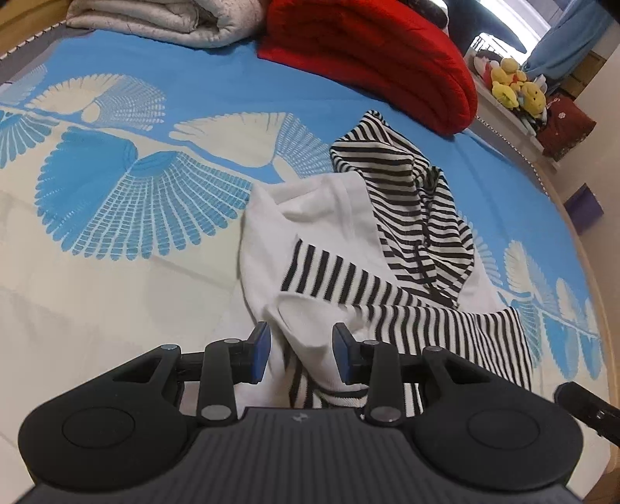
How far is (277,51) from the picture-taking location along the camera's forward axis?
525 millimetres

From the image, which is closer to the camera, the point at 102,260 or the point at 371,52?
the point at 102,260

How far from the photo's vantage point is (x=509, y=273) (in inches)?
18.39

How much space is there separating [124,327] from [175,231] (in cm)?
10.4

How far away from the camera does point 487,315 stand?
0.363 m

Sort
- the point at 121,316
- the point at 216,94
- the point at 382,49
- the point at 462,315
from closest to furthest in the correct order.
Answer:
the point at 121,316 → the point at 462,315 → the point at 216,94 → the point at 382,49

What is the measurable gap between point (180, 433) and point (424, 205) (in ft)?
1.497

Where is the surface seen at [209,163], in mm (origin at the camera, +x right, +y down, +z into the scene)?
(-109, -112, 314)

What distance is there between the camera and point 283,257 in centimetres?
27.1

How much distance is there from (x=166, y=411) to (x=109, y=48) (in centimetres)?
68.7

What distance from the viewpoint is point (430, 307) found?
30.9 centimetres

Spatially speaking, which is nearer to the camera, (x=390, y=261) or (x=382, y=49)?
(x=390, y=261)

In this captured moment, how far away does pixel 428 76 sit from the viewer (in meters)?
0.522

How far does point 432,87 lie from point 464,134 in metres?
0.329

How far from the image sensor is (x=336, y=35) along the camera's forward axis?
47.8cm

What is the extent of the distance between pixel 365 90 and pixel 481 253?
468 mm

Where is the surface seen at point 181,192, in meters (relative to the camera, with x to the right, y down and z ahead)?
(-0.128, -0.070, 0.281)

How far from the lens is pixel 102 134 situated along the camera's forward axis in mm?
275

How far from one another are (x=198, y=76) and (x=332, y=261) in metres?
0.400

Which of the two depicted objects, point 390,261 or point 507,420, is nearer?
point 507,420

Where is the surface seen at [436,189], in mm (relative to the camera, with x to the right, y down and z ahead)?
(214, -112, 421)

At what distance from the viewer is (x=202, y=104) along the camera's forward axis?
1.206ft

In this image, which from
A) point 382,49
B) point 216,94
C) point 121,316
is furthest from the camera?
point 382,49
